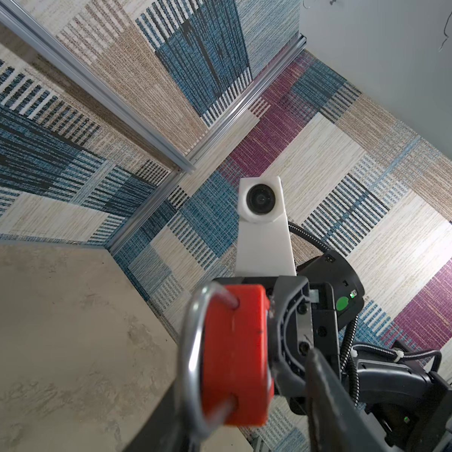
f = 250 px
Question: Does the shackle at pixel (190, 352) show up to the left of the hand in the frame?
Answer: yes

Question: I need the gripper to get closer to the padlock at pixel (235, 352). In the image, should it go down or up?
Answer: up

